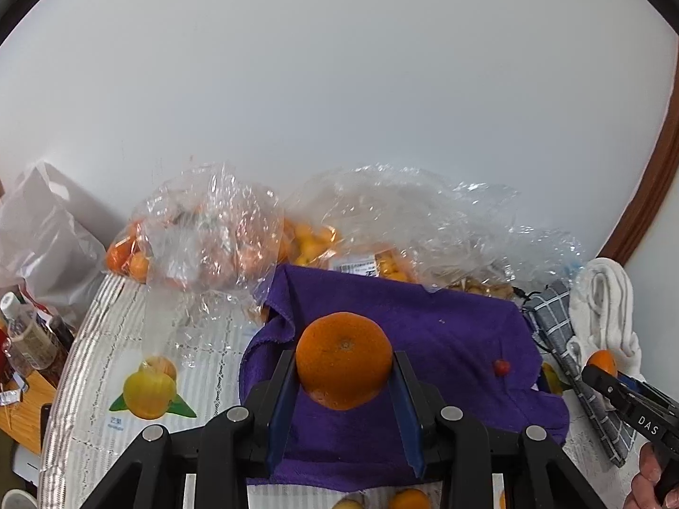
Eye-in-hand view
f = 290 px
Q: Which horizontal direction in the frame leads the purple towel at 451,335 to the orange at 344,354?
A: left
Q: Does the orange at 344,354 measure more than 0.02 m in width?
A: yes
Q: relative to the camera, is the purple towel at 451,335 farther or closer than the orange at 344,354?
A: farther
